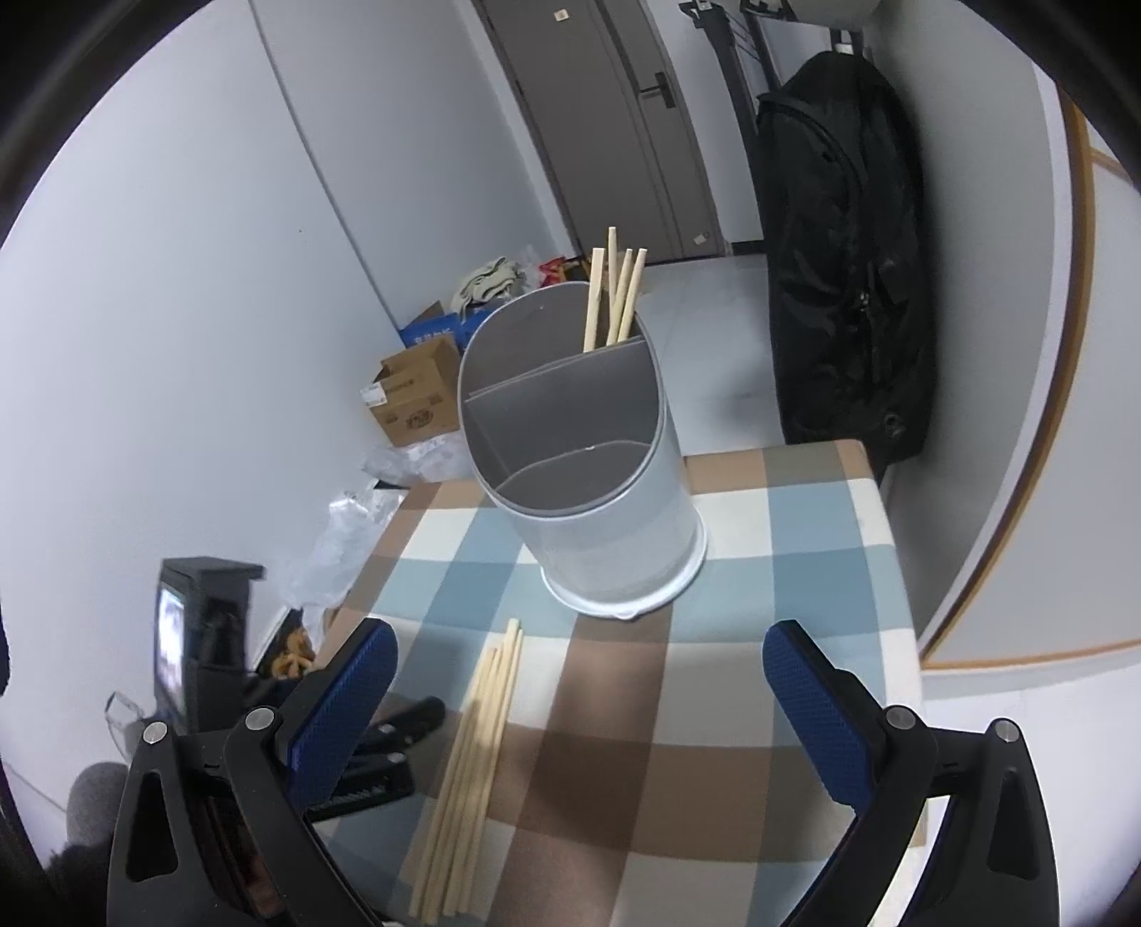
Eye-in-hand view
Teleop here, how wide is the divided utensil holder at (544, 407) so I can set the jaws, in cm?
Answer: 10.0 centimeters
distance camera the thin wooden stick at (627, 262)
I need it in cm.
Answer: 19.8 centimeters
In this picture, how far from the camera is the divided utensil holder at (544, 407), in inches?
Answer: 9.3 inches
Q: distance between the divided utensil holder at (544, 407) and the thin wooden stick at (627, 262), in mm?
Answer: 90 millimeters
